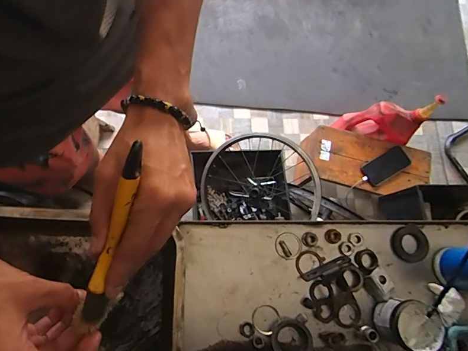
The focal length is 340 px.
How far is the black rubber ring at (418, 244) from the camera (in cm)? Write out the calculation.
Opposite edges: (390, 244), (429, 244)
Real span parallel to the image plane ≈ 5.1 cm
Apparent span = 429 − 390 = 39 px
Depth = focal length × real span / apparent span = 340 × 5.1 / 39 = 44.5 cm
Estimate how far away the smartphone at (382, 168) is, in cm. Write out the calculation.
Opposite edges: (365, 180), (407, 154)
Real span parallel to the image plane ≈ 16.9 cm
Apparent span = √((407 − 365)² + (180 − 154)²) = 49 px
Depth = focal length × real span / apparent span = 340 × 16.9 / 49 = 117.3 cm
